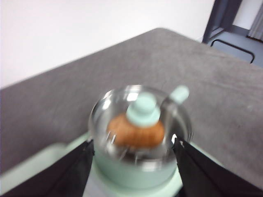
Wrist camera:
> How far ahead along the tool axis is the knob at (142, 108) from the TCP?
The approach depth from the fingertips to the knob at (142, 108) is about 0.130 m.
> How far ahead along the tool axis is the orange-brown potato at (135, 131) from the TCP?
The approach depth from the fingertips to the orange-brown potato at (135, 131) is about 0.133 m.
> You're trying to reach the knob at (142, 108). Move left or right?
Measured against the claw, the knob at (142, 108) lies right.
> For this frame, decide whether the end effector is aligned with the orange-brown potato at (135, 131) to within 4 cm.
nope
